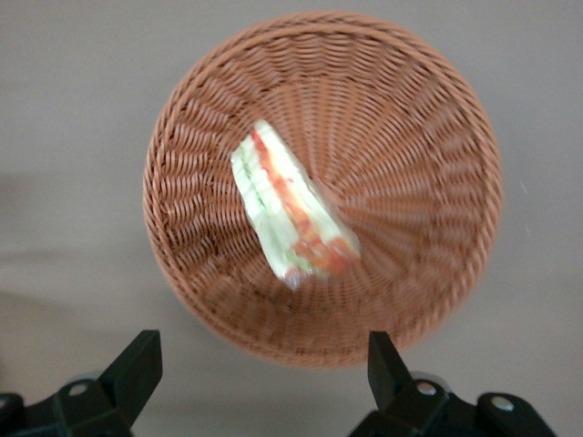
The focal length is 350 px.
**Locate the basket and estimate the distance from the camera (millimeters).**
(437, 137), 304mm

**how far away is the spot at (487, 373) from the camera in this shot**
367mm

